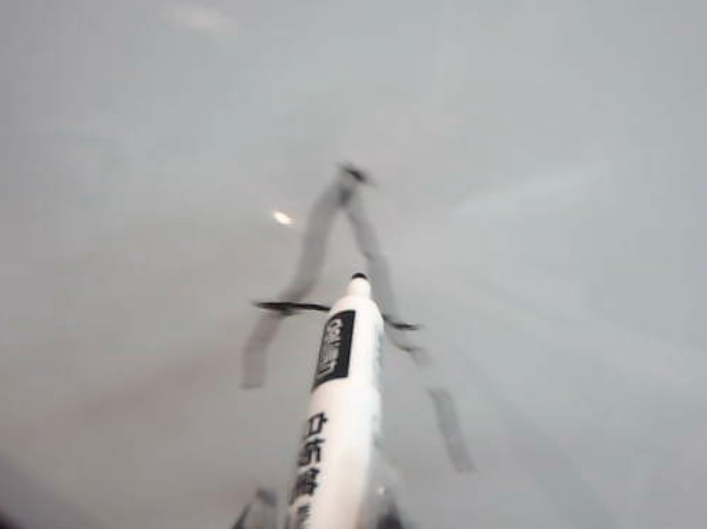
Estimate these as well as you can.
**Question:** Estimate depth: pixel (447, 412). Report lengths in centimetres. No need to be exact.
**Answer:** about 23 cm

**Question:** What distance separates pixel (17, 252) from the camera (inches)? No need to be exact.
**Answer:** about 13 in

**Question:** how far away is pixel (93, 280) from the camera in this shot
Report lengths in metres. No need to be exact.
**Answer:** about 0.30 m

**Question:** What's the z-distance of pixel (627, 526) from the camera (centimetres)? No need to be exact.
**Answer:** about 21 cm

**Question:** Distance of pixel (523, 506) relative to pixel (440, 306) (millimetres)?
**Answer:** about 77 mm

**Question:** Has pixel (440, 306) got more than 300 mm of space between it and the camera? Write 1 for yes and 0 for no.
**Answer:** 0

